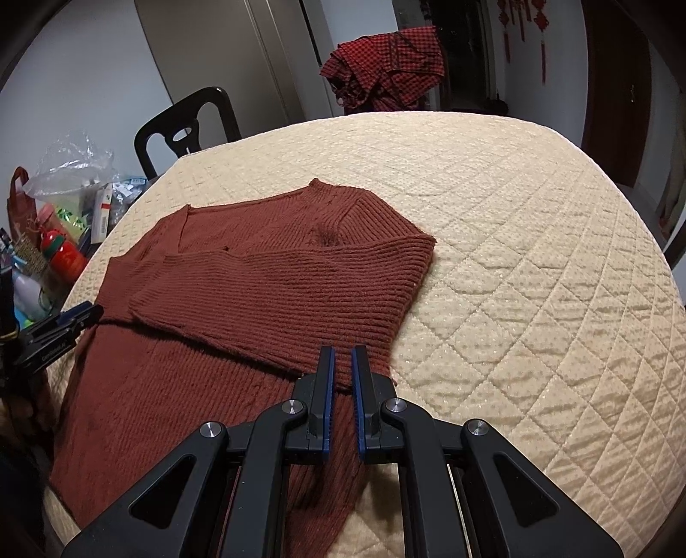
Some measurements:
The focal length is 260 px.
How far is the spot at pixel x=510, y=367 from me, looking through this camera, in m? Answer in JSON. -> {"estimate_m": 0.107}
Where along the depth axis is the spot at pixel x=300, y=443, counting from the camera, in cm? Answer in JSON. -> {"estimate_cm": 6.5}
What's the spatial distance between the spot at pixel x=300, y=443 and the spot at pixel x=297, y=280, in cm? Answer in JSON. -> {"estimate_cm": 10.6}
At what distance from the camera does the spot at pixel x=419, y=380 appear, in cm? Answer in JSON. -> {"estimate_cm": 11.7}
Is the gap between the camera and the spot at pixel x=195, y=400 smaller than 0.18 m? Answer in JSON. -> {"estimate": true}
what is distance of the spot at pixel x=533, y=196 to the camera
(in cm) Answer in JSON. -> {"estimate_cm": 17.7}
